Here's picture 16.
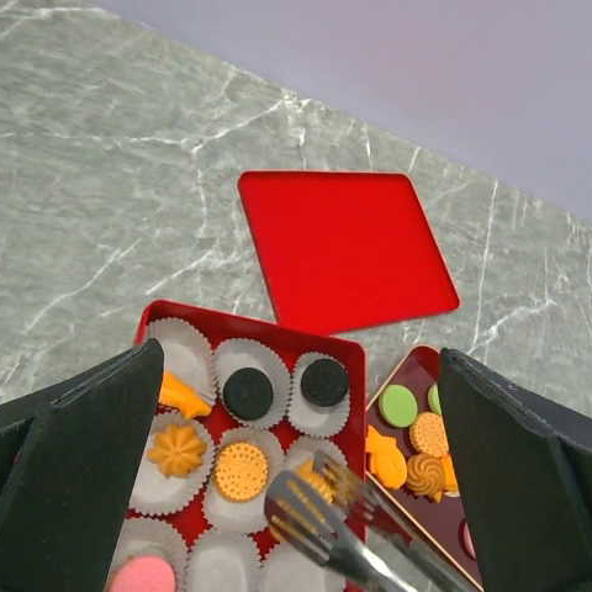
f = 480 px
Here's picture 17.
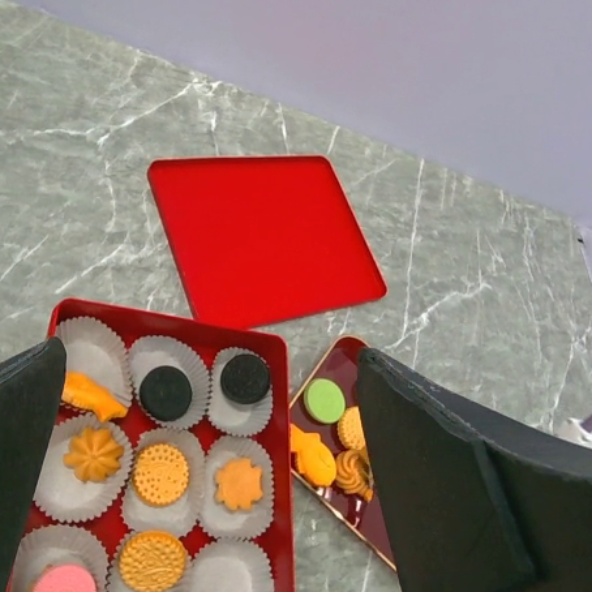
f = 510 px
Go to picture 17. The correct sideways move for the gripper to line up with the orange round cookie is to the left.
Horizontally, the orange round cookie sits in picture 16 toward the right.
